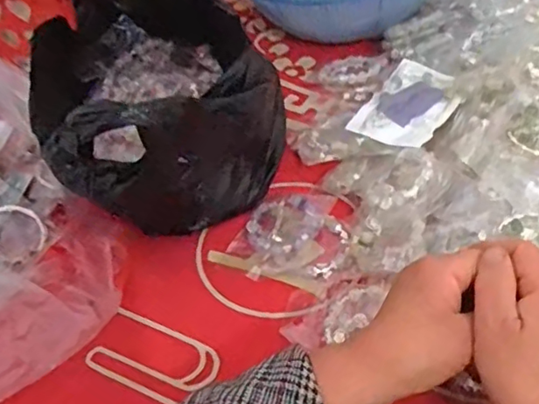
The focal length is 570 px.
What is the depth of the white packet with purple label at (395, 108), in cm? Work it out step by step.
Edge pixels: (440, 73), (379, 143)
True size: about 8.1 cm
Size in the image = sqrt((440 - 379)^2 + (143 - 73)^2) = 93 px
Distance from the camera = focal length * true size / size in the image = 570 * 8.1 / 93 = 49.6 cm
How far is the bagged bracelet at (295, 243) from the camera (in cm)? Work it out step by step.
Edge pixels: (245, 222), (343, 252)
True size: about 8.2 cm
Size in the image = sqrt((343 - 245)^2 + (252 - 222)^2) = 102 px
Distance from the camera = focal length * true size / size in the image = 570 * 8.2 / 102 = 45.8 cm
